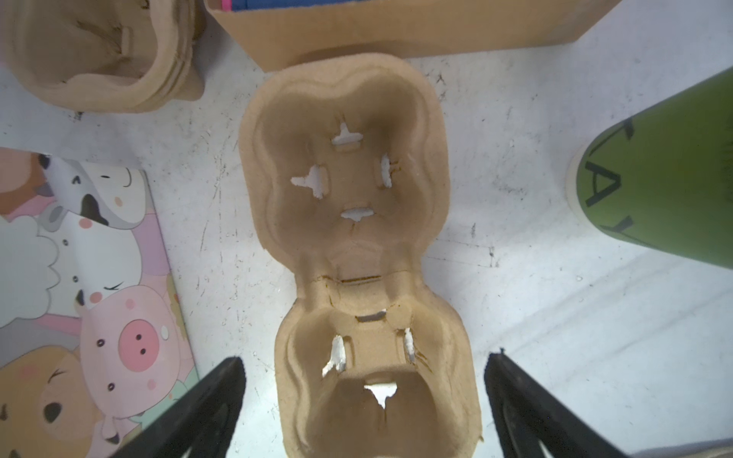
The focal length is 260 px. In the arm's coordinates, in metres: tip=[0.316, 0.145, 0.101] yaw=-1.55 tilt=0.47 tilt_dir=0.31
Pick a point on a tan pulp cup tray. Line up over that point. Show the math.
Tan pulp cup tray: at (349, 198)
Spot straight below the gripper: (371, 318)
Error right in the image: about -0.018 m
Error up in the image: about 0.063 m
Image right, in the arm's axes = (cos(yaw), sin(yaw)) = (cos(-1.55), sin(-1.55)) = (0.021, -1.000)
Image up, in the arm's axes = (-sin(yaw), cos(yaw)) = (1.000, 0.021)
Move = error right * image right + error up * image up = -0.018 * (0.021, -1.000) + 0.063 * (1.000, 0.021) = (0.063, 0.019) m
New position = tip + move = (0.316, 0.145) + (0.063, 0.019) = (0.379, 0.164) m
Length of the move = sqrt(0.063^2 + 0.019^2) = 0.066 m
Lined up before moving (within 0.02 m)? 0.066 >= 0.02, so no
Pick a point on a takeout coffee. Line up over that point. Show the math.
Takeout coffee: at (658, 178)
Spot straight below the gripper: (371, 318)
Error right in the image: about 0.115 m
Error up in the image: about 0.066 m
Image right, in the arm's axes = (cos(yaw), sin(yaw)) = (cos(-1.55), sin(-1.55)) = (0.021, -1.000)
Image up, in the arm's axes = (-sin(yaw), cos(yaw)) = (1.000, 0.021)
Move = error right * image right + error up * image up = 0.115 * (0.021, -1.000) + 0.066 * (1.000, 0.021) = (0.068, -0.114) m
New position = tip + move = (0.316, 0.145) + (0.068, -0.114) = (0.384, 0.031) m
Length of the move = sqrt(0.068^2 + (-0.114)^2) = 0.133 m
Lined up before moving (within 0.02 m)? 0.133 >= 0.02, so no
